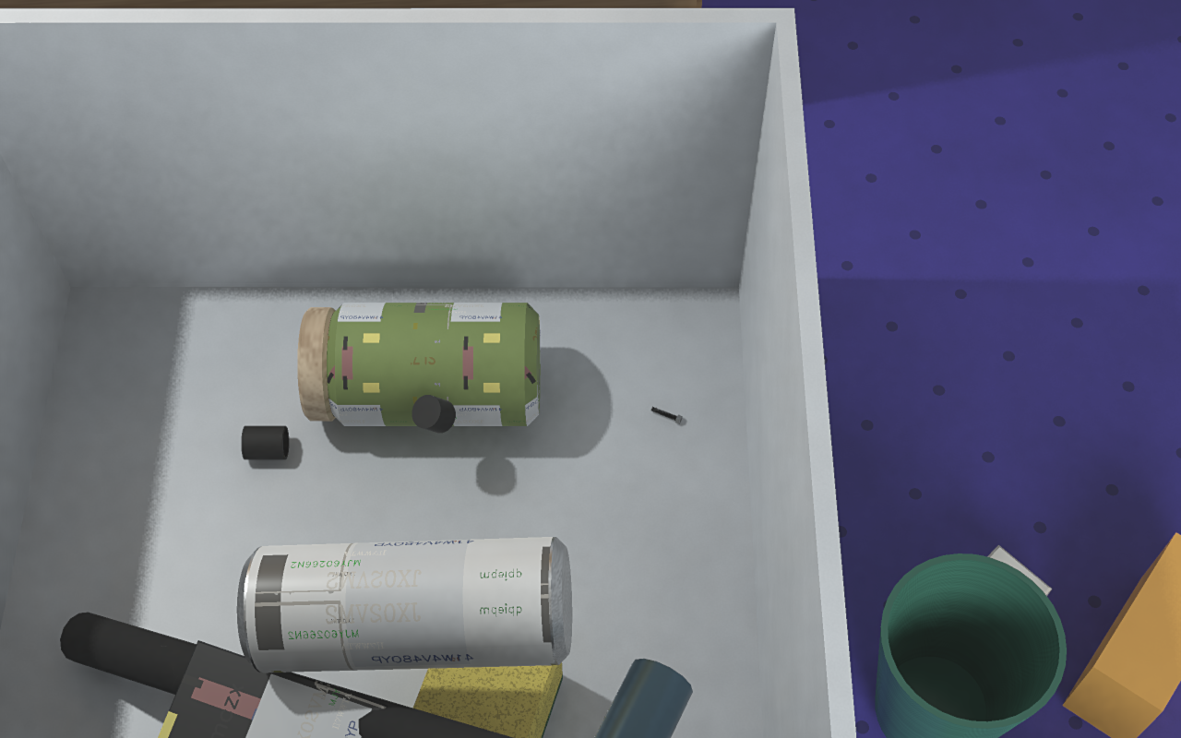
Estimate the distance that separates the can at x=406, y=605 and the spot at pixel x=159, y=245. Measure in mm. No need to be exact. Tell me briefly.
Approximately 324 mm.
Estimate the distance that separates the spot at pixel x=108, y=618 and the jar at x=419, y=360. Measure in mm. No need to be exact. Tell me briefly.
Approximately 199 mm.
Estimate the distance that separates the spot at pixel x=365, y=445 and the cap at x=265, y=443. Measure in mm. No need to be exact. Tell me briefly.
Approximately 54 mm.
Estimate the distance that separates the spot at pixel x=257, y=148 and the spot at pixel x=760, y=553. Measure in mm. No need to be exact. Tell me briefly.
Approximately 323 mm.
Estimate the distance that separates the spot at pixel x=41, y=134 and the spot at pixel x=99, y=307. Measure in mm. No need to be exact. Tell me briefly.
Approximately 139 mm.
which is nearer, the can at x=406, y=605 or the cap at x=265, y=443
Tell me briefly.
That's the can.
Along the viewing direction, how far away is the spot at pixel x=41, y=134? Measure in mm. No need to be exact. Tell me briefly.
Roughly 776 mm.
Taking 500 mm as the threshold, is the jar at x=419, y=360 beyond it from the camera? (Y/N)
Y
